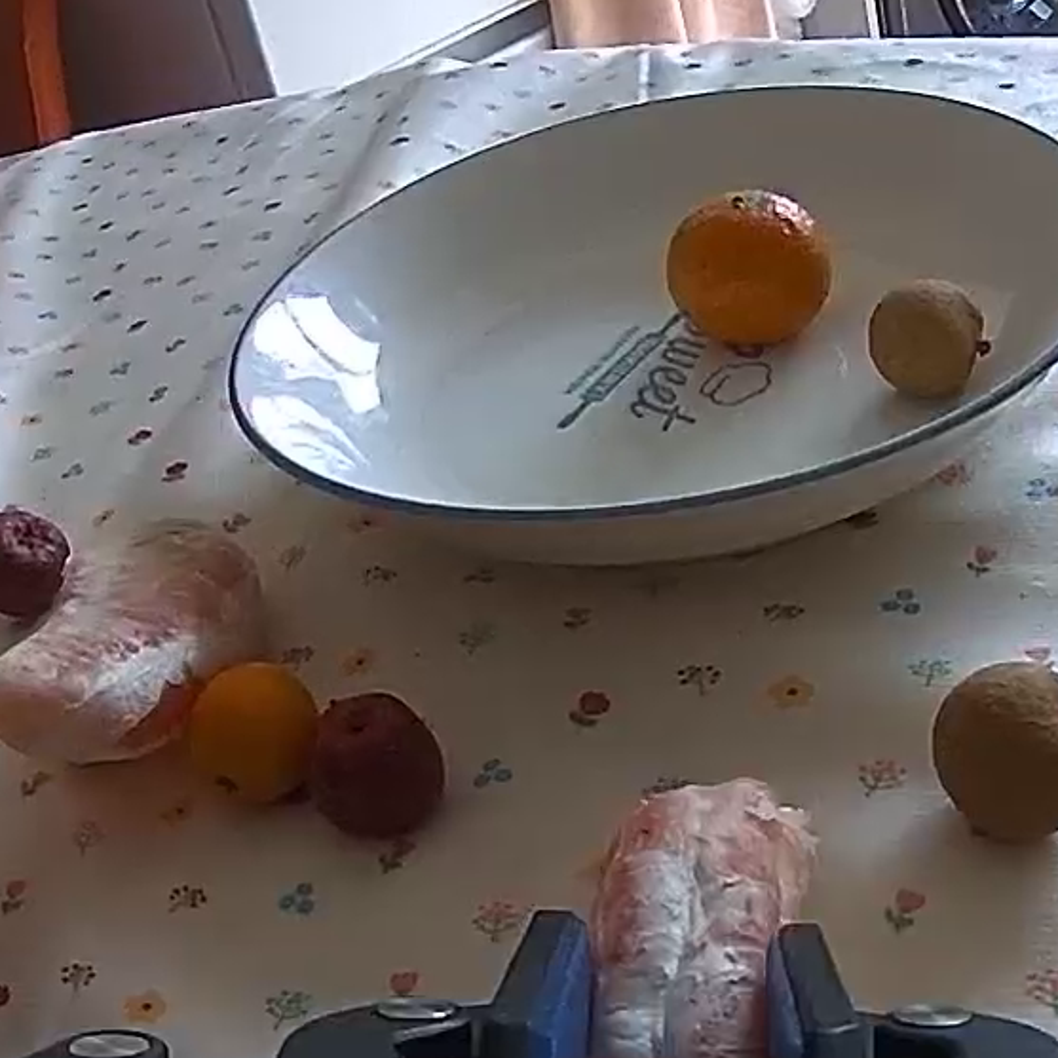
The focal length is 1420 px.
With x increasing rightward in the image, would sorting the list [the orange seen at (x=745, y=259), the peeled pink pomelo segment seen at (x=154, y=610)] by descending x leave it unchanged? yes
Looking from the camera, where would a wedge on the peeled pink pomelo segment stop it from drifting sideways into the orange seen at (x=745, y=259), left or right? right
